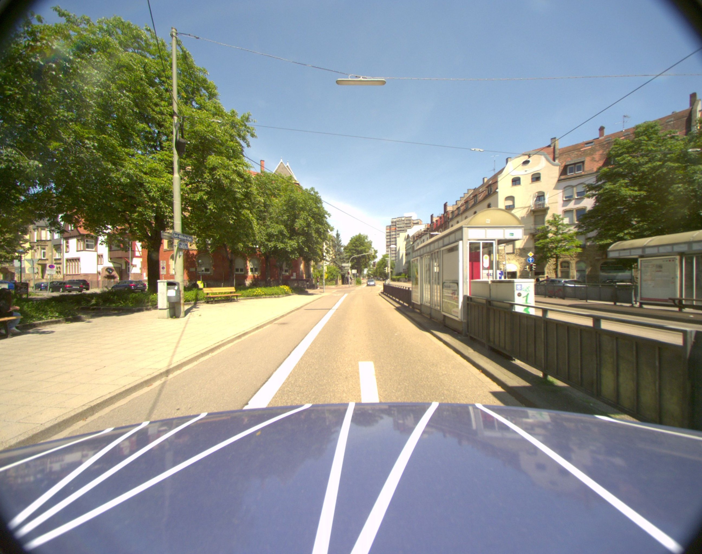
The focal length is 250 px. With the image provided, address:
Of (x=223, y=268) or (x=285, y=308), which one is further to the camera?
(x=223, y=268)

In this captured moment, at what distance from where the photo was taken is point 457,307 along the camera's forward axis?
5.84m

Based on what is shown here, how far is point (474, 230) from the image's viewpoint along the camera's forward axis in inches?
220

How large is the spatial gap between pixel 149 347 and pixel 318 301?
43.0ft

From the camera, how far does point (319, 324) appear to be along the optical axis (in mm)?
9015

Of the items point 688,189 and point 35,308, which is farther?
point 688,189

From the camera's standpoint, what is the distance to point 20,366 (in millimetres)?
4333

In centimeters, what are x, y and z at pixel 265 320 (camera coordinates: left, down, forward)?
(336, 157, 954)

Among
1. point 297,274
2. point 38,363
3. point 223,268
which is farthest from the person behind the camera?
point 297,274

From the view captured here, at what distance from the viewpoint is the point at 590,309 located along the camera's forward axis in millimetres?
10866

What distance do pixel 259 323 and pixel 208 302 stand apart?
6641 mm

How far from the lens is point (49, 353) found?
5.00 meters

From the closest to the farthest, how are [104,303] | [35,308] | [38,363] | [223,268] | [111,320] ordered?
[38,363]
[35,308]
[111,320]
[104,303]
[223,268]

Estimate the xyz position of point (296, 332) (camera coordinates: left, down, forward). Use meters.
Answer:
(1.75, 1.64, 7.76)

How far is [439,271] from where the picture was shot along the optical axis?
7269 mm

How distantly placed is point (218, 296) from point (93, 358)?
385 inches

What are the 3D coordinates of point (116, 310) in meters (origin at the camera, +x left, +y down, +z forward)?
(9.84, 1.29, 10.30)

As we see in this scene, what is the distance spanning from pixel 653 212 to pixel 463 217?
114 feet

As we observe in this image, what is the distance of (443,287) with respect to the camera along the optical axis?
22.1 feet

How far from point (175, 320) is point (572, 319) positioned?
14556 mm

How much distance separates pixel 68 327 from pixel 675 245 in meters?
19.4

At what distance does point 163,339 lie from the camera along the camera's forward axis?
645cm

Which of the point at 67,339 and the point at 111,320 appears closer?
the point at 67,339
